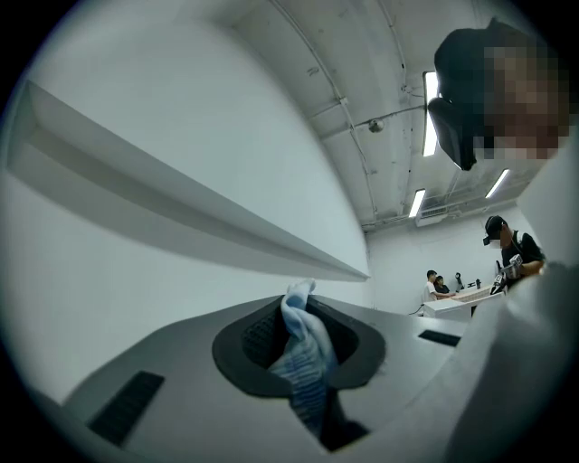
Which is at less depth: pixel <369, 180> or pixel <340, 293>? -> pixel <340, 293>
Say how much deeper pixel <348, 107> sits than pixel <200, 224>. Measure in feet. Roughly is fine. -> 3 feet
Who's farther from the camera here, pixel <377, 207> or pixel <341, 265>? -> pixel <377, 207>
